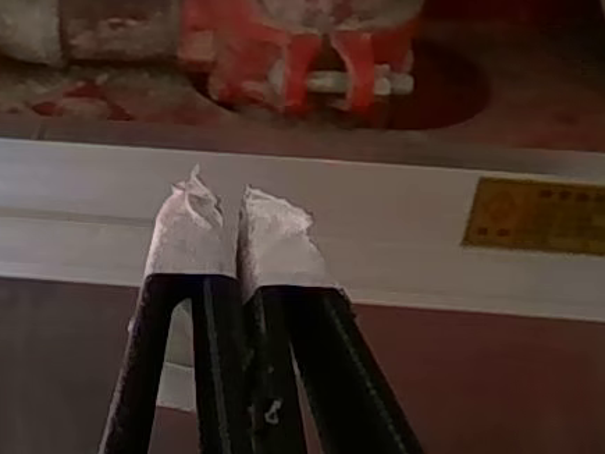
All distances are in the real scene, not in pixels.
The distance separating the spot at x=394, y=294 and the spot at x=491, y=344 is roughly 56 mm.
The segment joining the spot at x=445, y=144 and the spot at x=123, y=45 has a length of 152 mm.
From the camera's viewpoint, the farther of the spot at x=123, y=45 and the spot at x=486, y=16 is the spot at x=486, y=16.
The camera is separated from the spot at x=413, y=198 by 383 mm.
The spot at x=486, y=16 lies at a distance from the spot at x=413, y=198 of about 164 mm.
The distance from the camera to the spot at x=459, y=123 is 415 mm.
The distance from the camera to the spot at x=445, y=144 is 389 mm.
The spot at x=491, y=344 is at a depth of 435 mm.
